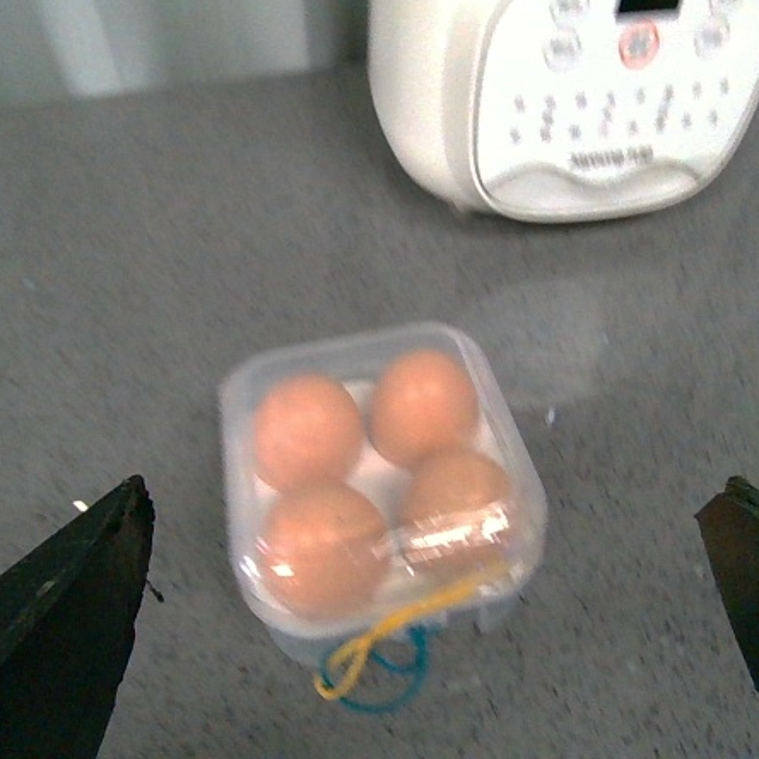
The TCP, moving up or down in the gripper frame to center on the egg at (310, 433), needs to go 6 centimetres down.
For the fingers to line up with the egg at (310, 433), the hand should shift 3 centimetres to the left.
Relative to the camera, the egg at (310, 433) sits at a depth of 22 centimetres.
